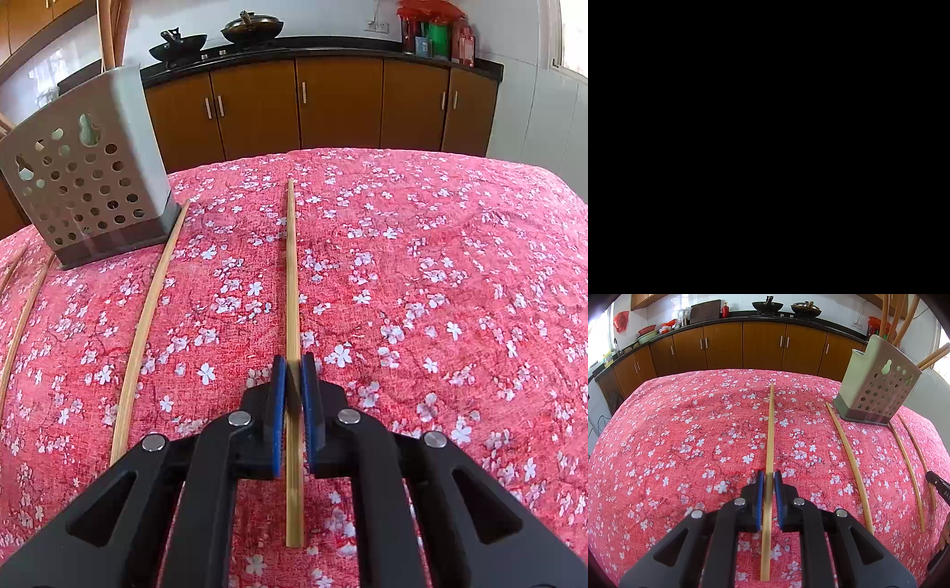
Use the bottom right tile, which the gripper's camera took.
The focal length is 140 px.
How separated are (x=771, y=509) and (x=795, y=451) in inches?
2.64

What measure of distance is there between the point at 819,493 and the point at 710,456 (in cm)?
11.4

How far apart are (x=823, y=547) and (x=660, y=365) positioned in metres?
1.862

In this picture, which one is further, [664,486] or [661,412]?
[661,412]

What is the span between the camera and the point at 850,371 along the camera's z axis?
0.161 metres

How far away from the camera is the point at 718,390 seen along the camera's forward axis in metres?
0.212

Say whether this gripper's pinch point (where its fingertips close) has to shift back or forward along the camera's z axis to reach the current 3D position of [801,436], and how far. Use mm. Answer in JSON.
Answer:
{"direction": "forward", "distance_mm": 30}

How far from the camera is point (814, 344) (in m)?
0.980

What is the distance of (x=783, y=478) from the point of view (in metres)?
0.127

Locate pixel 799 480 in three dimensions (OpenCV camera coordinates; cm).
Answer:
(3.0, 3.7, 12.6)

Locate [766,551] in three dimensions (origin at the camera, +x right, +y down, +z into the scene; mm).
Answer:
(-2, 85, 83)

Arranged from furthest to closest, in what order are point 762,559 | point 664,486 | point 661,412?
point 661,412
point 664,486
point 762,559

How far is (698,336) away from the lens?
0.894m

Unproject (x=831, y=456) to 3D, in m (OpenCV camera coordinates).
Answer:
(0.071, 0.017, 0.145)

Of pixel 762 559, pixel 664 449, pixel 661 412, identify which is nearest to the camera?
pixel 762 559

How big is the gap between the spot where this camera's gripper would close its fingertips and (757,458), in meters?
0.022

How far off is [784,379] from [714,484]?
0.225 metres

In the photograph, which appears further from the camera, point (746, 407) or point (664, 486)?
point (746, 407)

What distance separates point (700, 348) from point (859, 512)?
1.507 meters

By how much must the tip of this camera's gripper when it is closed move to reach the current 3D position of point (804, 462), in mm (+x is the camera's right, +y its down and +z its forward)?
(38, -14, 9)

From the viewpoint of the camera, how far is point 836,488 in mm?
122

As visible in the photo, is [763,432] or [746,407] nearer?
[763,432]

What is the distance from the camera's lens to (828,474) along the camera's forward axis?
13.1cm

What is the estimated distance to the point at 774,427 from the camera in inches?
6.55

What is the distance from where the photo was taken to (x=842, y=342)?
2.972 ft

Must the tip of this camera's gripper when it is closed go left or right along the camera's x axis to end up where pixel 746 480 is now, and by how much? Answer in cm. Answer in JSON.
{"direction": "left", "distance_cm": 1.9}

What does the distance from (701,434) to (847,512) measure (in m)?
0.160
